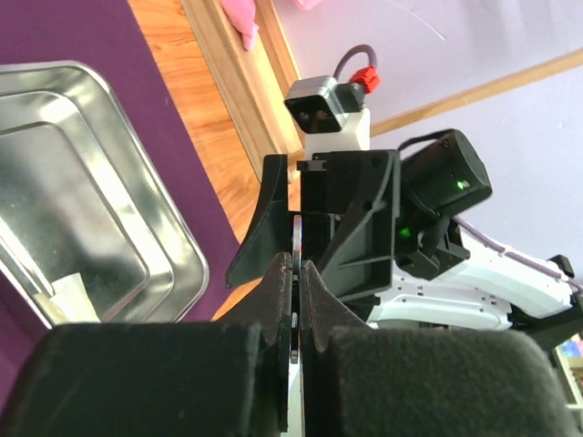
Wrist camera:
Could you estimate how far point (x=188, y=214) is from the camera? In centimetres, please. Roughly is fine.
Close to 43 centimetres.

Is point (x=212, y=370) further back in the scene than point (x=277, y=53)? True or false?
False.

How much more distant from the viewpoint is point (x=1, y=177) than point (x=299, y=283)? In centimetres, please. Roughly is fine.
It's 15 centimetres farther away.

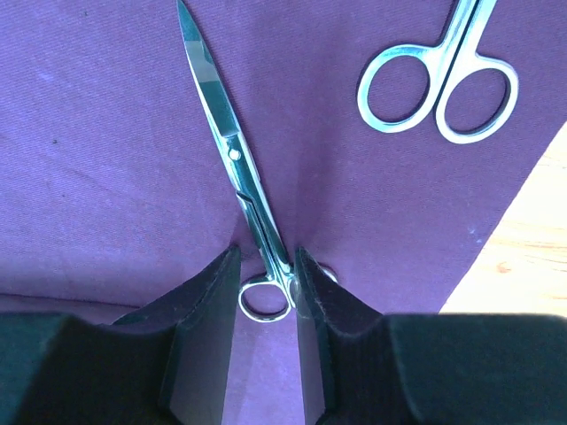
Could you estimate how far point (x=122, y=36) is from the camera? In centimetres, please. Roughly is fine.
Close to 10 centimetres.

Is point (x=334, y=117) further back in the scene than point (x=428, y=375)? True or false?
True.

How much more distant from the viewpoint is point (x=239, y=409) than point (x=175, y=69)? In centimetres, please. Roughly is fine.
It's 11 centimetres farther away.

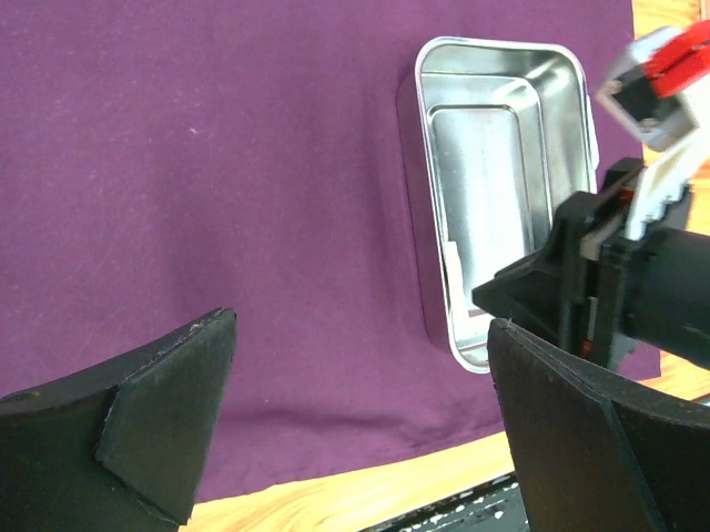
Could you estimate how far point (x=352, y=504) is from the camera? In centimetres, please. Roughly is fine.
Close to 32 centimetres.

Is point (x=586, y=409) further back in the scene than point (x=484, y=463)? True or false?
False.

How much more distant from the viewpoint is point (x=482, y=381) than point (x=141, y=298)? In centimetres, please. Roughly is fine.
It's 9 centimetres farther away.

